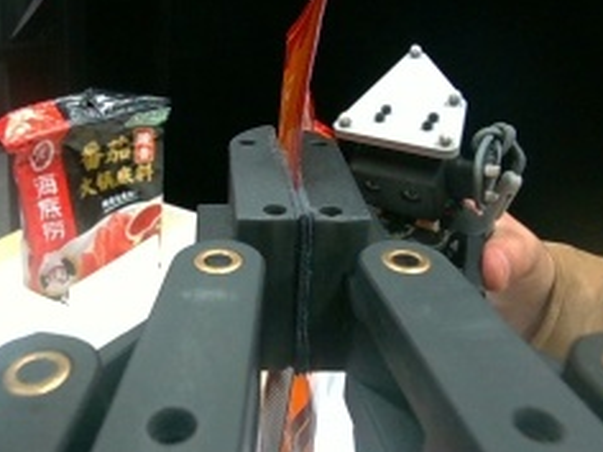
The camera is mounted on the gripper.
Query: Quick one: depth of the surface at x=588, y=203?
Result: 42.3 inches
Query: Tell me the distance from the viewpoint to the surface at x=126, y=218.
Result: 19.5 inches
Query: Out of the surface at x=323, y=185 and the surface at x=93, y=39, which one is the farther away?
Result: the surface at x=93, y=39
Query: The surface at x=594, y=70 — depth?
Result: 39.0 inches
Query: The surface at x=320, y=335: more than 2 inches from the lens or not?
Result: yes
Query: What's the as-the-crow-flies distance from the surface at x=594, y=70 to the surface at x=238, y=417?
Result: 43.4 inches
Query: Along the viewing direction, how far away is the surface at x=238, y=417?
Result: 2.1 inches
